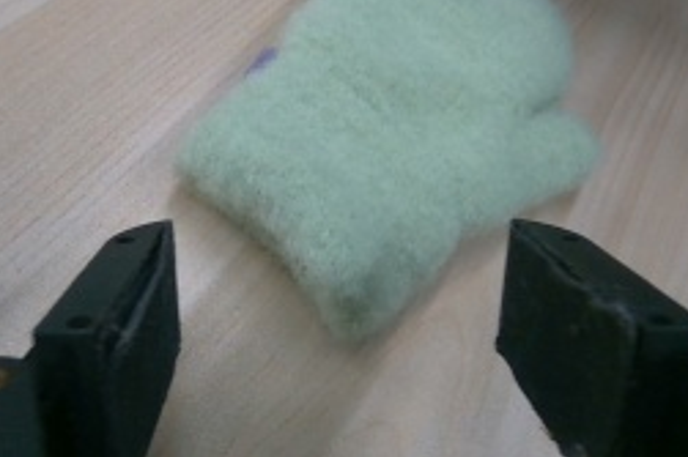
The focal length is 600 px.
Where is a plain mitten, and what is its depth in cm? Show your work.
Pixel: (396, 116)
Opposite edges: (292, 16), (497, 225)
Apparent size = √((497 - 292)² + (225 - 16)²) = 293 px
Physical size ≈ 6.7 cm
Distance from the camera = focal length × physical size / apparent size = 600 × 6.7 / 293 = 13.7 cm
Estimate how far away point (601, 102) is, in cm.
18.5
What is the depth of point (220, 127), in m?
0.122
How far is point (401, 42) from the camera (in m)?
0.139
